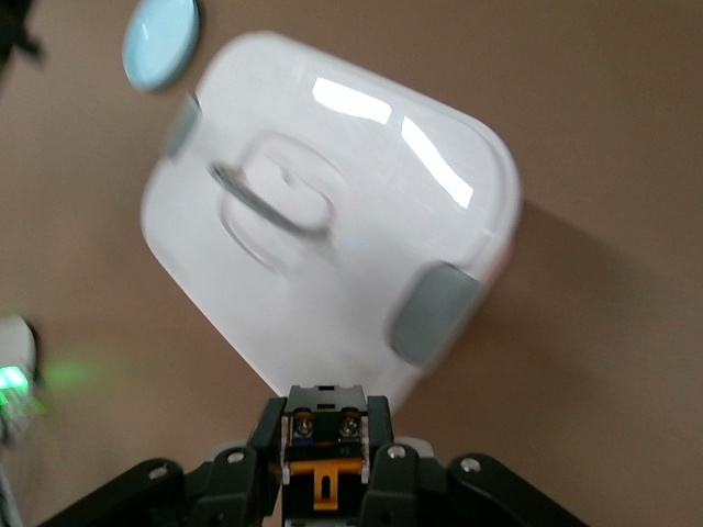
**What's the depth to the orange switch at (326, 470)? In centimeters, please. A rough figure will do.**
about 12 centimeters

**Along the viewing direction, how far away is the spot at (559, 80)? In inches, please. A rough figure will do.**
about 15 inches

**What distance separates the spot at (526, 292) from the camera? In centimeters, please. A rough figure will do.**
about 38 centimeters

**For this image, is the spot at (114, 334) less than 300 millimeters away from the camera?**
no

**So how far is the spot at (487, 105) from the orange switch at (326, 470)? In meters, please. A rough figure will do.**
about 0.40 meters

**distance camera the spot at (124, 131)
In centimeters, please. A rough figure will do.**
about 76 centimeters

